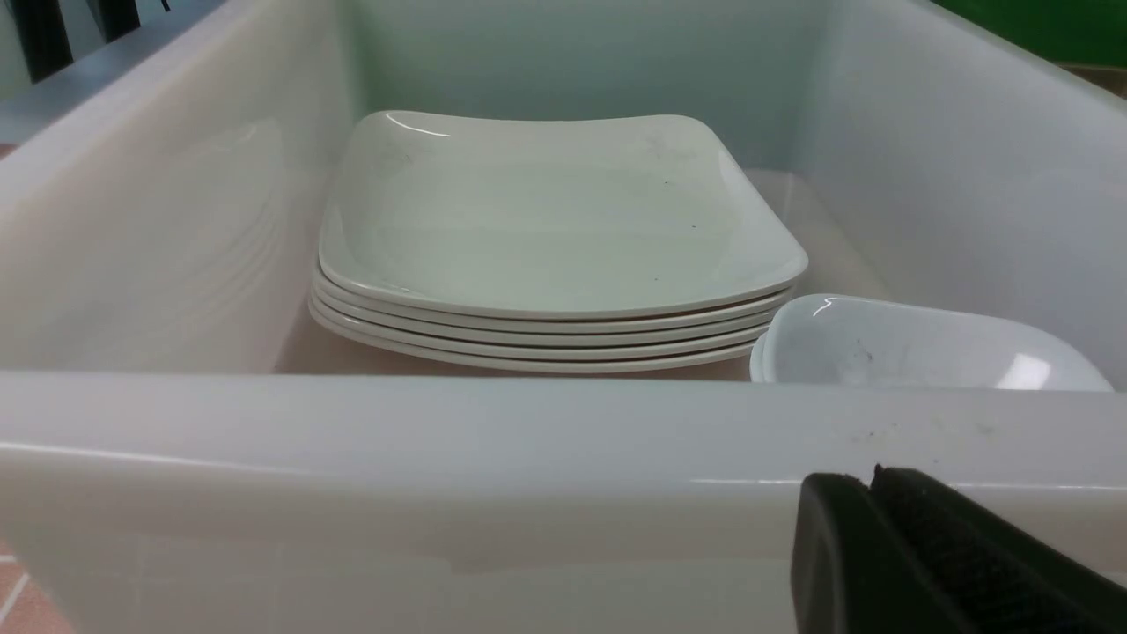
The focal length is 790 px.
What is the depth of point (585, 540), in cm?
14.9
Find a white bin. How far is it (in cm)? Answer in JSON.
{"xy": [405, 498], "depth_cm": 14.4}
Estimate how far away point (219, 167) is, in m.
0.335
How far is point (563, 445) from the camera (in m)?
0.146
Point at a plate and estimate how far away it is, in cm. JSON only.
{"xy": [503, 218], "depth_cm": 44.7}
